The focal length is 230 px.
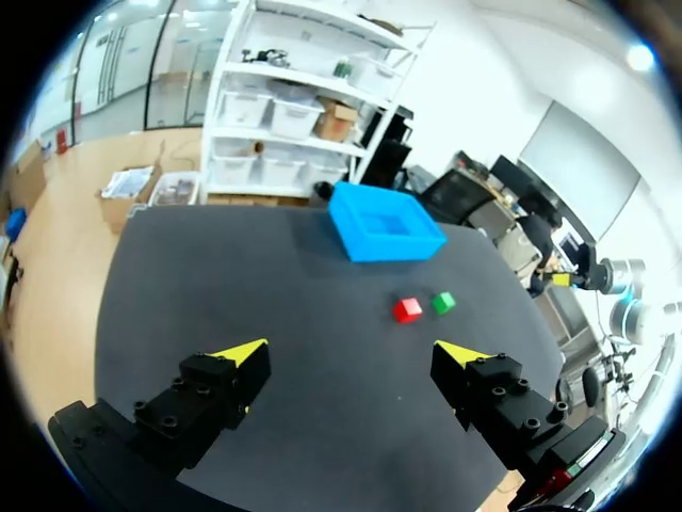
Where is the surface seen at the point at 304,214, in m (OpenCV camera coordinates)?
(-0.096, -0.095, 0.452)

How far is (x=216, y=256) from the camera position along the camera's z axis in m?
0.292

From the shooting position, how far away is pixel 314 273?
0.356 metres

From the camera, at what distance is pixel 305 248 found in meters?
0.386

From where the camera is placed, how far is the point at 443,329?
15.18 inches

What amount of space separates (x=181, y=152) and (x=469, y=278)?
8.471 feet

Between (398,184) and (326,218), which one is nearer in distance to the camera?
(326,218)

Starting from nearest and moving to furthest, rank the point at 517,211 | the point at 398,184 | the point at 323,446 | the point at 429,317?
1. the point at 323,446
2. the point at 429,317
3. the point at 398,184
4. the point at 517,211

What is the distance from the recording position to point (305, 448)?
177 mm

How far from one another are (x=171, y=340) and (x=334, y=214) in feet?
1.239

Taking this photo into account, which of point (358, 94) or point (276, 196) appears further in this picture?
point (276, 196)

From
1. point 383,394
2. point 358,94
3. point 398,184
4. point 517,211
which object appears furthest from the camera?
point 517,211

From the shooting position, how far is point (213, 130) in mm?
951

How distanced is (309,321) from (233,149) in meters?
1.396

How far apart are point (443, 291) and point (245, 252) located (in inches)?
15.83

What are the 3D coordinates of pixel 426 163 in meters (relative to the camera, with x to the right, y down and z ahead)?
(0.864, -1.105, 2.285)

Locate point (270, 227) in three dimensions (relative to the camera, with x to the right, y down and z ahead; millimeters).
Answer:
(-145, -60, 384)

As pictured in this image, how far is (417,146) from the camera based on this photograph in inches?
82.04

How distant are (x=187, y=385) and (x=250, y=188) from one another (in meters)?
1.534

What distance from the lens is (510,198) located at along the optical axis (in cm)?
224.2

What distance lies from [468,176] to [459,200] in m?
0.203

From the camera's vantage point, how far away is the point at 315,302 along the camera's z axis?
319 millimetres

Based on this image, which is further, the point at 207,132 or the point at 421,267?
the point at 207,132
